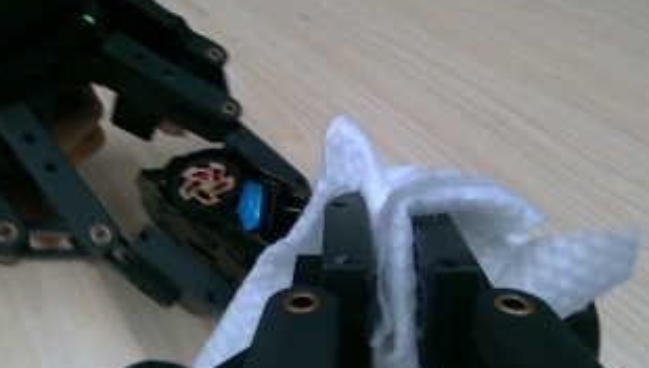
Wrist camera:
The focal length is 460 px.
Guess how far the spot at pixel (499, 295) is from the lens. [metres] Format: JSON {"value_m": 0.068}
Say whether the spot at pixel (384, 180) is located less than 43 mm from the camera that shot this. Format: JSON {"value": false}
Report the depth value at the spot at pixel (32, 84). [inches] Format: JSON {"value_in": 5.5}
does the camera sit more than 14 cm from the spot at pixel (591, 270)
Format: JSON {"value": false}
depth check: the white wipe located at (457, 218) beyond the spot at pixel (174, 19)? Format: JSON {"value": false}
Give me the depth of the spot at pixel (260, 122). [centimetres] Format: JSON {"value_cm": 26.4}
